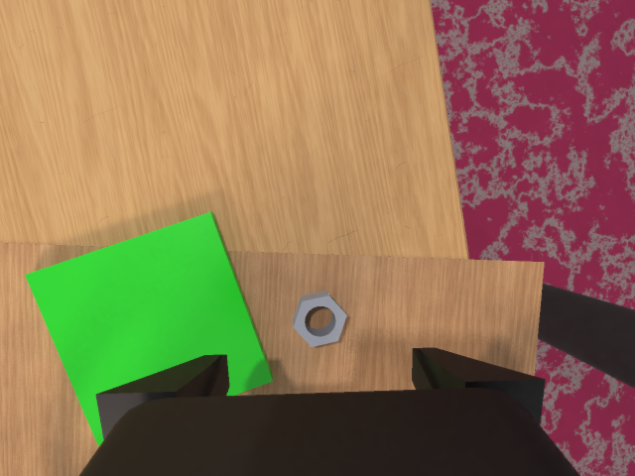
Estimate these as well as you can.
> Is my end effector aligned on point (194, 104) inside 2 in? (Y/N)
N
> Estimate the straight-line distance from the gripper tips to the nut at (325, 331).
7.3 cm
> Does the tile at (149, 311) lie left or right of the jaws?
Left
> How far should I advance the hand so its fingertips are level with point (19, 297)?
6.8 cm
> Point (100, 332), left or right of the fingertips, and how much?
Left 11.5 cm
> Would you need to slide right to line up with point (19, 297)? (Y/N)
N
